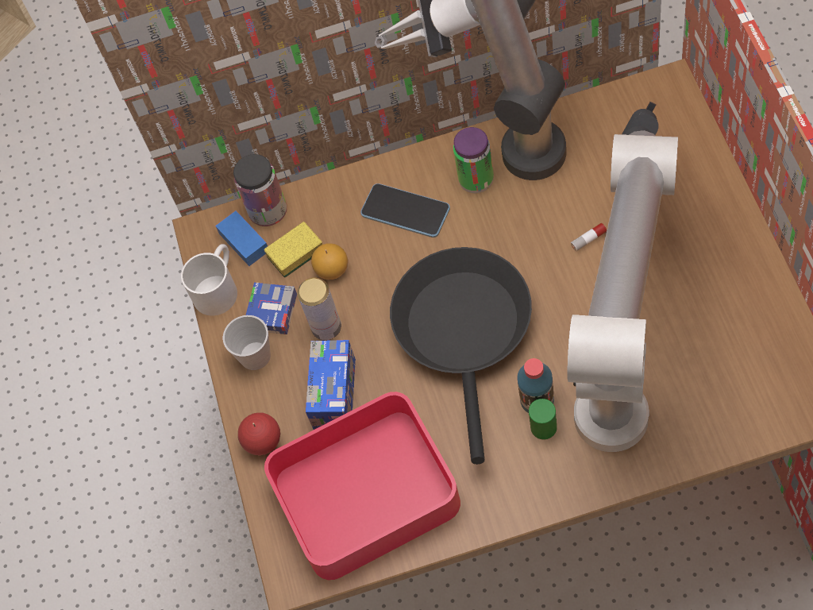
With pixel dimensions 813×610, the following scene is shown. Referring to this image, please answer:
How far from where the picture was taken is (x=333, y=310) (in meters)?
2.42

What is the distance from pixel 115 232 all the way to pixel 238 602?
993 mm

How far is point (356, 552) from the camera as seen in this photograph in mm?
2224

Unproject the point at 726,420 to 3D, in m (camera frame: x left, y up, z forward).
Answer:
(-0.515, -0.186, 2.321)

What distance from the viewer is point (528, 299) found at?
242.2 cm

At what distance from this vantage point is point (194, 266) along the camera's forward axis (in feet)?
8.25

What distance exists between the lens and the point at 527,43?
2331 mm

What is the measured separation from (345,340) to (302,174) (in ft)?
2.07

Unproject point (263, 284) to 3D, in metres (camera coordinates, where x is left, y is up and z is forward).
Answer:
(0.250, 0.035, 2.516)

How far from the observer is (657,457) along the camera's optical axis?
2.31 metres

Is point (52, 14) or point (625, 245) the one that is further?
point (52, 14)

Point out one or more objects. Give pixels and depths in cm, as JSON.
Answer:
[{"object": "bottle", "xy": [534, 383], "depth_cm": 228.1}, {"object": "battery", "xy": [588, 237], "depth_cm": 249.3}]

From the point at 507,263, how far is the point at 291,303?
380 millimetres

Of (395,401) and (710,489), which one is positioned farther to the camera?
(710,489)

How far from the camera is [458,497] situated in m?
2.28

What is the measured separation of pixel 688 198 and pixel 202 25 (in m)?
0.90

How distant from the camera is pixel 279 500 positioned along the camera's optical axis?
89.50 inches

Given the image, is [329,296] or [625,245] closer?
[625,245]
